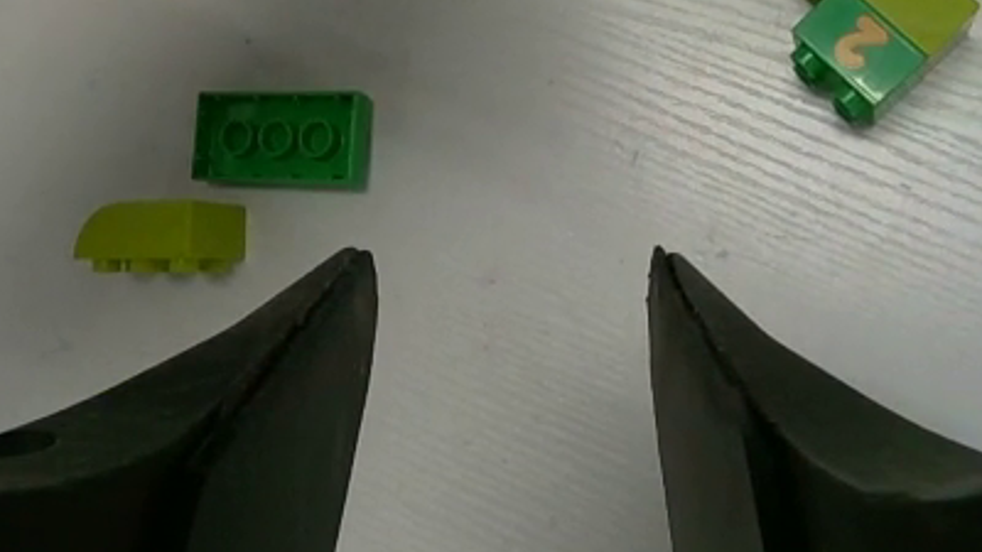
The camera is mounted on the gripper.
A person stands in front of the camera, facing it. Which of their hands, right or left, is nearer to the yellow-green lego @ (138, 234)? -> right
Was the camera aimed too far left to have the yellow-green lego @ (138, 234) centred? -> no
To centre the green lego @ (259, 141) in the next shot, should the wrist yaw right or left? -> left
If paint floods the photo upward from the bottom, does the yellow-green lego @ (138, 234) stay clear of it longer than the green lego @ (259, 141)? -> no
